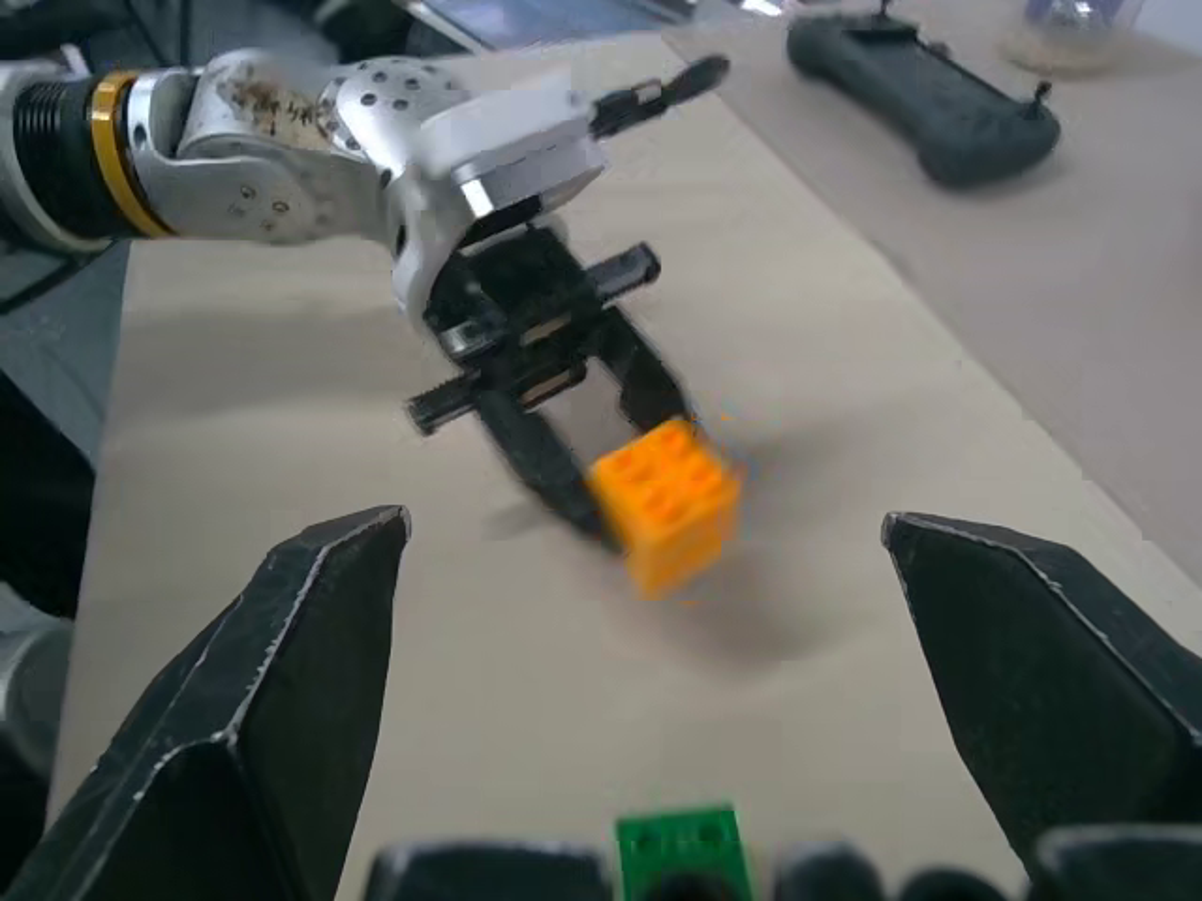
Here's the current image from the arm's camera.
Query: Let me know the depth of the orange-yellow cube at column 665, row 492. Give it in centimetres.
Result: Estimated at 21.8 cm.
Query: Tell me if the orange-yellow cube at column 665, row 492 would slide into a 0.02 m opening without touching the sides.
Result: no
